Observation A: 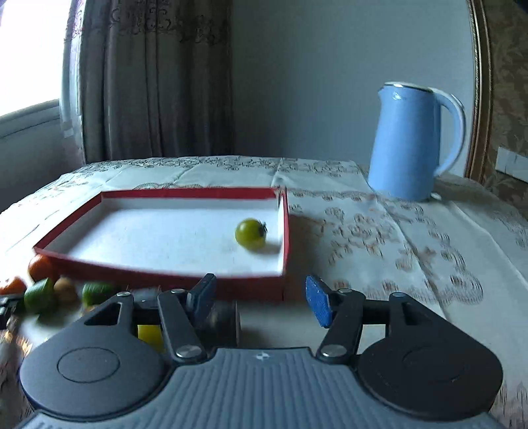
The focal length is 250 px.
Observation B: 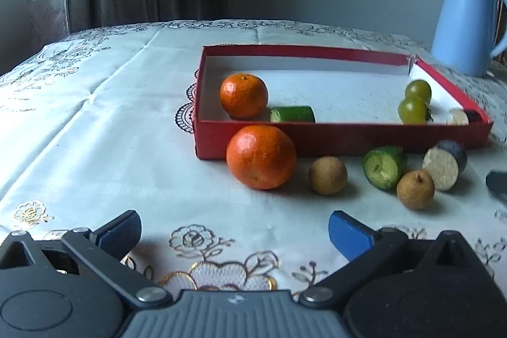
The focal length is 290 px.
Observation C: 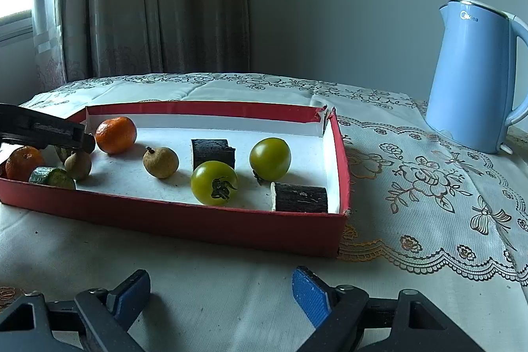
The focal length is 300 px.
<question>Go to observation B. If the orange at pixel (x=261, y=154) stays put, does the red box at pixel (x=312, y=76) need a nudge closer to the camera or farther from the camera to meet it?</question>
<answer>closer</answer>
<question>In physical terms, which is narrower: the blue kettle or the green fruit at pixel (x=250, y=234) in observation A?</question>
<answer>the green fruit</answer>
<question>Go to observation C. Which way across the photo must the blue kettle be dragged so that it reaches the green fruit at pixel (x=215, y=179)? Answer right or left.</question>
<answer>left</answer>
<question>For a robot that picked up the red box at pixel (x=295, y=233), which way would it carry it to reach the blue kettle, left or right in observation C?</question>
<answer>right</answer>
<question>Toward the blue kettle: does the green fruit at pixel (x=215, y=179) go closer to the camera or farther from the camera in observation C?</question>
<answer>farther</answer>
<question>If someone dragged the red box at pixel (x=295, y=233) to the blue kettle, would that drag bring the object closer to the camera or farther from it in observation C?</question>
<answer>farther</answer>
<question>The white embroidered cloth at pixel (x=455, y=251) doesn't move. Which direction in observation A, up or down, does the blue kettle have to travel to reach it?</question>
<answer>down</answer>
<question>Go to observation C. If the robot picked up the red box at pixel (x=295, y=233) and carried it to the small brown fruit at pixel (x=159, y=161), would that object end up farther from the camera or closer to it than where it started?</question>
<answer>farther</answer>
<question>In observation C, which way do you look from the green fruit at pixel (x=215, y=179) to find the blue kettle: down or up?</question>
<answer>up</answer>
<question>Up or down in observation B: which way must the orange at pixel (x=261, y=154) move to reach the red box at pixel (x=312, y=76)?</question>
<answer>up</answer>
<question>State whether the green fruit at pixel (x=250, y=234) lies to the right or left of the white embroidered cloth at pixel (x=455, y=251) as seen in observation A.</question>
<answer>left</answer>
